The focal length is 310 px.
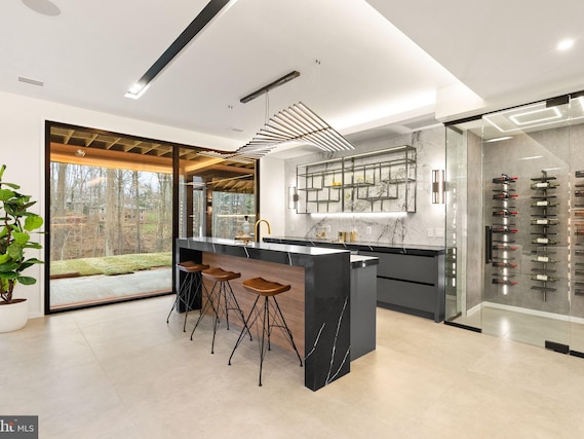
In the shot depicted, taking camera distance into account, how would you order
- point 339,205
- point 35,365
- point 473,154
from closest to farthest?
point 35,365
point 473,154
point 339,205

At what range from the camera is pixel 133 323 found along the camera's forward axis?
416cm

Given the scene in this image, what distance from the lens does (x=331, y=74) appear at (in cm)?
362

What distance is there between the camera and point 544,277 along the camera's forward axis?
3.55 metres

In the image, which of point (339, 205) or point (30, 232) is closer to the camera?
point (30, 232)

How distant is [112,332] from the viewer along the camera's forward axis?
3828mm

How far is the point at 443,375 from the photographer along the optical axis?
272 cm

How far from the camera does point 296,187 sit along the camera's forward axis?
7.20 m

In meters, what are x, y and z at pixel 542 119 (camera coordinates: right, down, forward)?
(2.82, -1.12, 3.47)

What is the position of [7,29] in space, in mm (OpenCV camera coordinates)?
(-2524, -1688, 2797)

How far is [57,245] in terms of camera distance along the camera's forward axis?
15.5 ft

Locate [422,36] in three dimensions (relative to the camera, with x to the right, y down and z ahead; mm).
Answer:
(1010, -1413, 2394)

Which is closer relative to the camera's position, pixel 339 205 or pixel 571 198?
pixel 571 198

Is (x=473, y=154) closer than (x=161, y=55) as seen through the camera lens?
No

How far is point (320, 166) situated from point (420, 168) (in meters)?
2.19

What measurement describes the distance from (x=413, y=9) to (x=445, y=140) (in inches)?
100

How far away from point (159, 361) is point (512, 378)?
3.21 m

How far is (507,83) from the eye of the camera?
317cm

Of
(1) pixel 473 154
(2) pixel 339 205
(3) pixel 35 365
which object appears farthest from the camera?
(2) pixel 339 205

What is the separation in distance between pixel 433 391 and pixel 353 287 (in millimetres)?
1050

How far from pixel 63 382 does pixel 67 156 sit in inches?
140

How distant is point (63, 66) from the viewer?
3465mm

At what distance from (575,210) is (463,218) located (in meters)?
1.15
